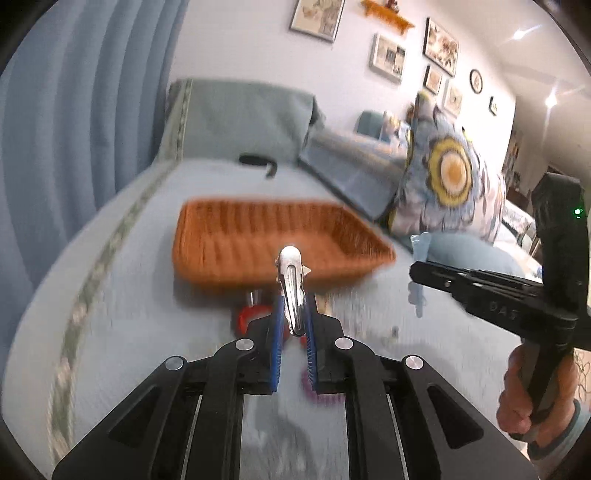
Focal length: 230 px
Would you say the silver metal hair clip or pixel (302, 182) is farther from the camera? Answer in a sentence.

I think pixel (302, 182).

Let me know the depth of pixel (145, 364). Tell me briefly.

Depth: 16.0 centimeters.

Locate the rectangular orange wicker basket with one point.

(229, 236)

